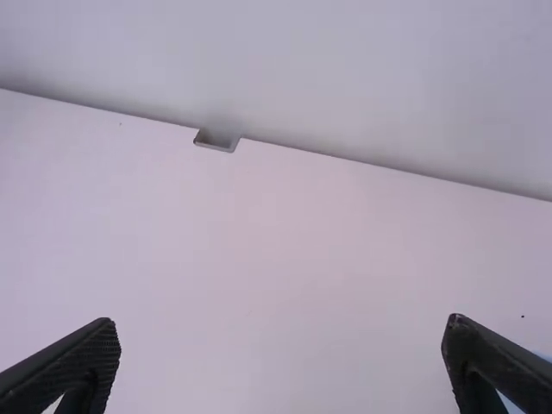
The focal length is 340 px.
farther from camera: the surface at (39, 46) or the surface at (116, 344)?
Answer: The surface at (39, 46)
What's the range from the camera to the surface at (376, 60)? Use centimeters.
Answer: About 36.5 centimeters
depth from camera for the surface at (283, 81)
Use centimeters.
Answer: About 42.5 centimeters
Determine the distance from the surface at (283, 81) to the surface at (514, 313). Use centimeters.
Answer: About 37.4 centimeters
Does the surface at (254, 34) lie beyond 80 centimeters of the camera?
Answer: Nope
